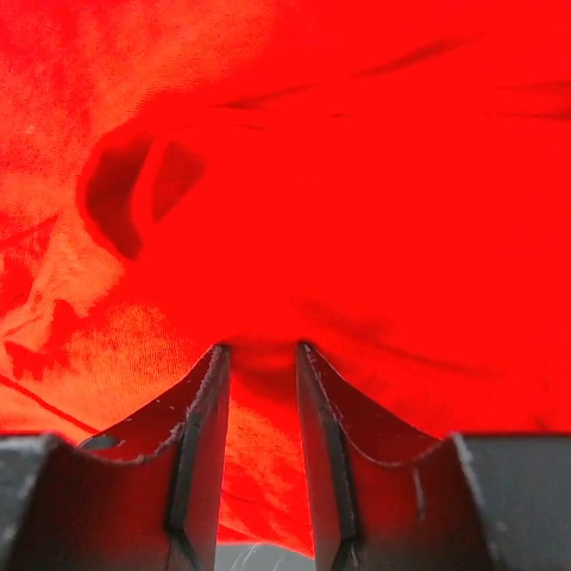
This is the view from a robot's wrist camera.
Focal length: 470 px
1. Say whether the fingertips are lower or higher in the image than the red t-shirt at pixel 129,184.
In the image, the fingertips appear lower than the red t-shirt at pixel 129,184.
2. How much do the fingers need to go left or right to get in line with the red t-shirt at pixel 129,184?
Looks like 1.5 in to the left.
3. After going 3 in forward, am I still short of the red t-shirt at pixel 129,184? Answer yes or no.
no
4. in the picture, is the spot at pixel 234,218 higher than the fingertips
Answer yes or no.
Yes.
